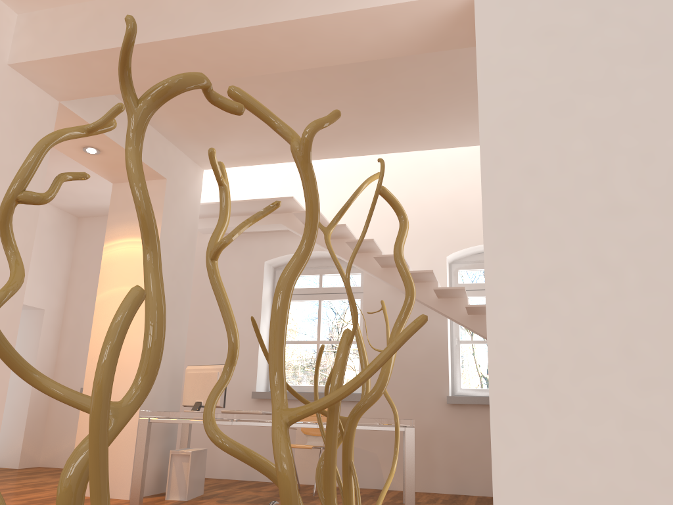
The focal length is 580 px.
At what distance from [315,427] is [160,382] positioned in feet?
5.89

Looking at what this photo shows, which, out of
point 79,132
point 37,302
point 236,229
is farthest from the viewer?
point 37,302

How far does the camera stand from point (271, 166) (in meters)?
7.81

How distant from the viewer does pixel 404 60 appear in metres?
4.45

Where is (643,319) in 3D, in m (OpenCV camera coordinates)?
(0.14, 0.03, 0.26)

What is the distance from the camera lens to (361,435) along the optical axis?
21.5 ft

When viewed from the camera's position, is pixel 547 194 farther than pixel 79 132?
No

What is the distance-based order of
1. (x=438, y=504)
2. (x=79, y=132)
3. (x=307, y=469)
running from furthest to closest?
(x=307, y=469) > (x=438, y=504) > (x=79, y=132)

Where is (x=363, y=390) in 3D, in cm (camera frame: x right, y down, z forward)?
(3, 15, 63)

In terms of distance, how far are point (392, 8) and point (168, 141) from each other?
3.31 m

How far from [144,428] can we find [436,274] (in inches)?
143

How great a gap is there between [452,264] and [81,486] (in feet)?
22.8

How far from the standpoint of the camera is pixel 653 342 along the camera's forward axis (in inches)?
10.2

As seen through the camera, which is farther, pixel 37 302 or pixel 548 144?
pixel 37 302

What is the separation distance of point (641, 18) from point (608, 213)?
0.11 meters

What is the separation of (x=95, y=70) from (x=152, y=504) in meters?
3.45

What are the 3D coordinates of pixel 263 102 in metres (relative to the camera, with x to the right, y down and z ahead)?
(-0.64, -1.32, 5.12)

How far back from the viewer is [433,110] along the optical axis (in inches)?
204

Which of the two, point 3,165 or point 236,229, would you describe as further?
point 3,165

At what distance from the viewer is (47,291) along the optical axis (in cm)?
780

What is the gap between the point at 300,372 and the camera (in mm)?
9104

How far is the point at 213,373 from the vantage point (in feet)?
17.0

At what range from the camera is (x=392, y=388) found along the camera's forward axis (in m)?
6.59
